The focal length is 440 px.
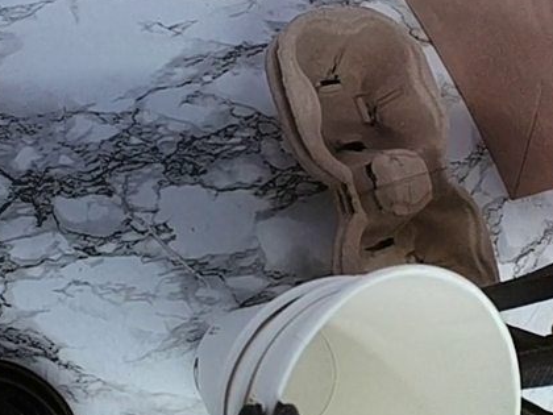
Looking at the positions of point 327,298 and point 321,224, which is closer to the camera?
point 327,298

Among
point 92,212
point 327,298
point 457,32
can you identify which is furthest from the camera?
point 457,32

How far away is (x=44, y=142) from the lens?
0.222 meters

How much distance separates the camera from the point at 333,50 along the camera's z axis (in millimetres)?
253

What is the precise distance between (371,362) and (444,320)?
0.180 feet

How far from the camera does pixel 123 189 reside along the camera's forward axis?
9.21 inches

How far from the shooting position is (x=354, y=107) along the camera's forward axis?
11.05 inches

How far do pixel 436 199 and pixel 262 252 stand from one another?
10.6cm

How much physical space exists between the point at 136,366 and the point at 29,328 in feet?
0.197

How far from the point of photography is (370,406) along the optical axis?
173 mm

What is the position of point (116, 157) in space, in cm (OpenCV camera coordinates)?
(-8.9, -2.8, 23.6)

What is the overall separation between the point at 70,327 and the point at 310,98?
0.172 m

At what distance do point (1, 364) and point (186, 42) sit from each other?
0.697 ft

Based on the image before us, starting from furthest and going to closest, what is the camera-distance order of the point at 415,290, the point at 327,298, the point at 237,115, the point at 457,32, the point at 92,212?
the point at 457,32 > the point at 237,115 > the point at 92,212 > the point at 415,290 > the point at 327,298

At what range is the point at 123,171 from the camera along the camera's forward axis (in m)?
0.236

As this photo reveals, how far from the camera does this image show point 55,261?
0.701 ft

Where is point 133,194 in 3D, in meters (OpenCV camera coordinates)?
(-0.078, -0.007, 0.235)

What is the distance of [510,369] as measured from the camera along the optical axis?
117 millimetres

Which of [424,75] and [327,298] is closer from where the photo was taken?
[327,298]

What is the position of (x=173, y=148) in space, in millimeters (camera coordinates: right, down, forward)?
(-59, -34, 248)

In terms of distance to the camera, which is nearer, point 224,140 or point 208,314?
point 208,314

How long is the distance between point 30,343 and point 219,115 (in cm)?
16.9

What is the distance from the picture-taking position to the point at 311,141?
21.6 cm
